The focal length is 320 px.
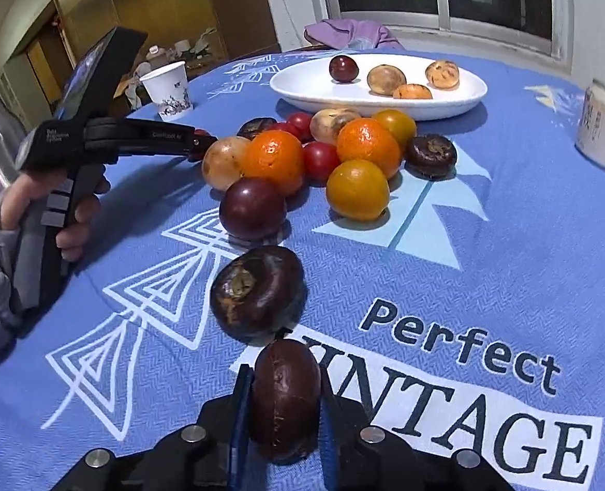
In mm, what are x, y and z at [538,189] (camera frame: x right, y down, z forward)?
(186, -52, 200)

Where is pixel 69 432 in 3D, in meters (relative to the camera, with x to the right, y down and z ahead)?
(-0.122, 0.092, 0.111)

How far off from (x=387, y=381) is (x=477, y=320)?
5.5 cm

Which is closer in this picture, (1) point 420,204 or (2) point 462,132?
(1) point 420,204

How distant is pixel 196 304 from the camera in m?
0.163

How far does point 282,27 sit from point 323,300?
5.505 ft

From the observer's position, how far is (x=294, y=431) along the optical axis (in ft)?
0.300

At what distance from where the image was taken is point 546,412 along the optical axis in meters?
0.091

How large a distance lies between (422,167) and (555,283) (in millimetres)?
121

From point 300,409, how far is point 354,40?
1284 mm

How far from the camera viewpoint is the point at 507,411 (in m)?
0.096

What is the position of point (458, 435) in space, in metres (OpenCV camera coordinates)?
(0.061, 0.069, 0.094)

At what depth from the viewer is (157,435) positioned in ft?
0.360

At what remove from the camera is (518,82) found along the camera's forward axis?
413mm

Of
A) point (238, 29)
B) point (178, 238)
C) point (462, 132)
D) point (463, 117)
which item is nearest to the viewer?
point (178, 238)

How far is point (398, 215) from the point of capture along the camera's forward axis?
194 millimetres

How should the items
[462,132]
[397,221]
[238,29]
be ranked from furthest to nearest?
[238,29] → [462,132] → [397,221]

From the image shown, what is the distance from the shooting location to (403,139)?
0.229 meters

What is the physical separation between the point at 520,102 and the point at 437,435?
0.460 meters

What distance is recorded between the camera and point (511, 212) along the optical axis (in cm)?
18.4

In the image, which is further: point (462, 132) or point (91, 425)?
point (462, 132)

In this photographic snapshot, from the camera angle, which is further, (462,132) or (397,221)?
(462,132)
